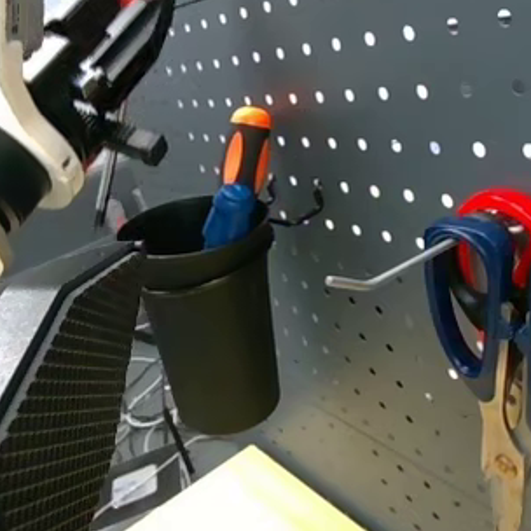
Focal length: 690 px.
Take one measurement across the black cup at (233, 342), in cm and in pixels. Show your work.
Physical size ≈ 12.5 cm
Endpoints: (184, 199), (261, 422)
Apparent size = sqrt((261 - 184)^2 + (422 - 199)^2) = 236 px
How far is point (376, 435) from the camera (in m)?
0.43
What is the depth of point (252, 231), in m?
0.32
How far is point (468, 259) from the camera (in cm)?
25.2
